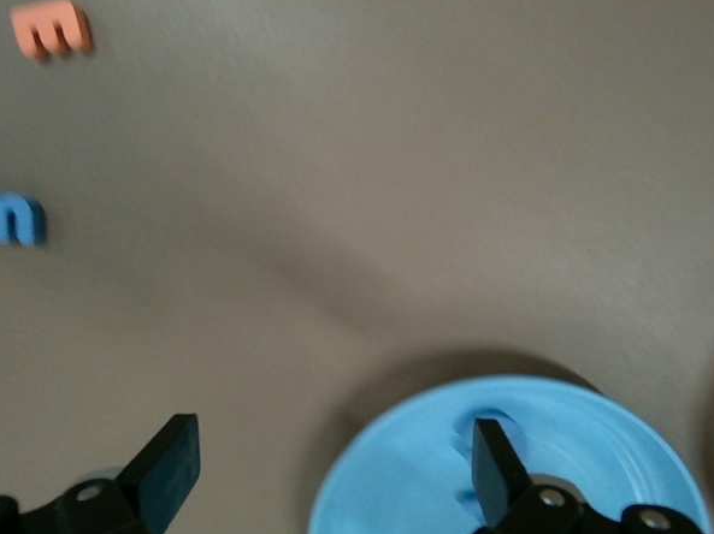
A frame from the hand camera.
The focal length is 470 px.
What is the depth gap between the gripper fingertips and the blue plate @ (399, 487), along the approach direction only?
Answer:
0.076 meters
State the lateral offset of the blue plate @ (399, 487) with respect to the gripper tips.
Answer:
right by 0.028 meters
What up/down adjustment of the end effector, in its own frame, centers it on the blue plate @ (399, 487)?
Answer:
down by 0.063 meters
